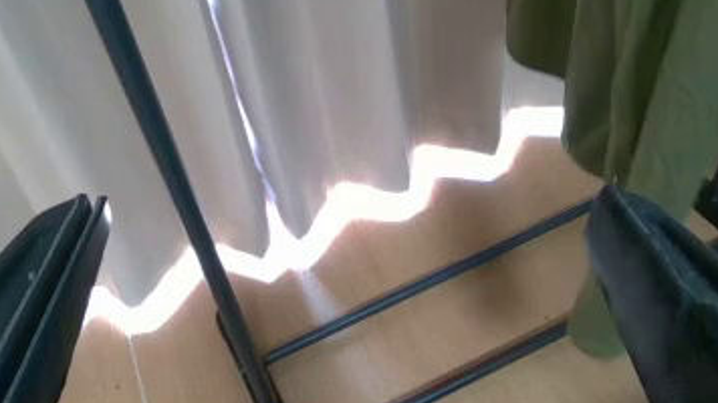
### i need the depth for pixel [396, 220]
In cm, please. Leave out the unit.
104.9

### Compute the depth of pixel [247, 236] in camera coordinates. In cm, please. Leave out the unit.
91.9

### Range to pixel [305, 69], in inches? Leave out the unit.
31.2

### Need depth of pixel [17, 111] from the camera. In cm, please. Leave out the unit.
66.2

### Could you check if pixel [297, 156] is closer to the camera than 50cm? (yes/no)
No

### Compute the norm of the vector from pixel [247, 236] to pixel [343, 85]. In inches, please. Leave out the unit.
10.1

